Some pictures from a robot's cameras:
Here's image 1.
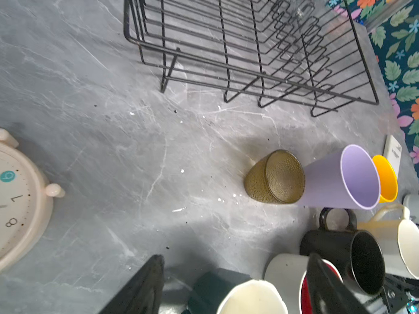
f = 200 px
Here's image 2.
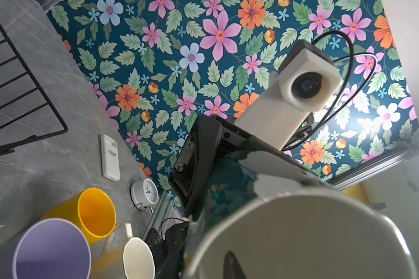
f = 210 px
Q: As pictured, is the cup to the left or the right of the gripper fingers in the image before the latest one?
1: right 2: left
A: 1
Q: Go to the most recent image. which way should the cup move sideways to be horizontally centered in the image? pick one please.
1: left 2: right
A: 2
